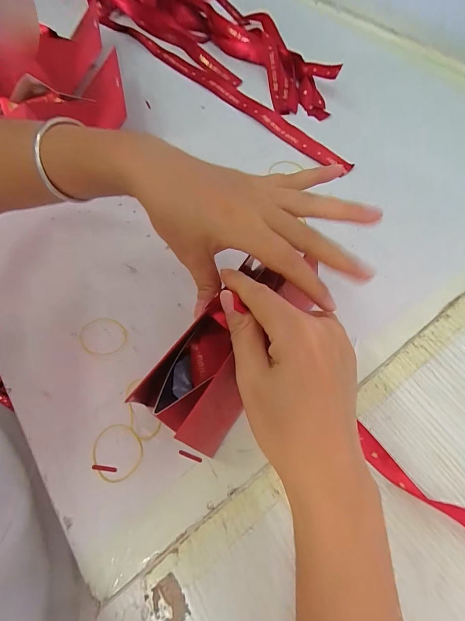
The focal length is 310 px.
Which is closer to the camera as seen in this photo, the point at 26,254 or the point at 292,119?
the point at 26,254

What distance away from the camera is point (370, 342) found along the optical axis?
27.4cm

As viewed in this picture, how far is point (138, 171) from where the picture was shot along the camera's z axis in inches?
7.96

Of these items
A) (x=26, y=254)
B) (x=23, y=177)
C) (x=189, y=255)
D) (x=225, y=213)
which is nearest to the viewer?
(x=225, y=213)

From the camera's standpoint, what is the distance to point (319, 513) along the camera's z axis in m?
0.136

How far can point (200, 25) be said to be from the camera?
538mm

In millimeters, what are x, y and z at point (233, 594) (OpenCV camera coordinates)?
(1, 183, 200)

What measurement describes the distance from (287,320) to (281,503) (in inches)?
6.01

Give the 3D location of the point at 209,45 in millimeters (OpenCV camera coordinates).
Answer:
(-38, -434, 507)

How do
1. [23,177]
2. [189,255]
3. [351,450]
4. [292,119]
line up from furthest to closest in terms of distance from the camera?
1. [292,119]
2. [23,177]
3. [189,255]
4. [351,450]

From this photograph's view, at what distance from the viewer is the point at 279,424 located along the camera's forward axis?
146 mm

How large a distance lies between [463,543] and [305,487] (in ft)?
0.529

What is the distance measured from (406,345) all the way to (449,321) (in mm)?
49

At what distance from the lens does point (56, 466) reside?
24.0cm

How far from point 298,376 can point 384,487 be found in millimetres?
150

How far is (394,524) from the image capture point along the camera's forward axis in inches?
8.47

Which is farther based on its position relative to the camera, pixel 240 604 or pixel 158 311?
pixel 158 311

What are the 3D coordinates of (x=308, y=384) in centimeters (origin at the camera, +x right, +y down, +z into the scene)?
(3.5, 3.4, 14.2)

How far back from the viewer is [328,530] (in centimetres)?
13.3

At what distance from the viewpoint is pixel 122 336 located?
28.7cm

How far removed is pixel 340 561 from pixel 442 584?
13.7 centimetres

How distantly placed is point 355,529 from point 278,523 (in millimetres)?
105

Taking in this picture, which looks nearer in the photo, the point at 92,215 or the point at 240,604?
the point at 240,604
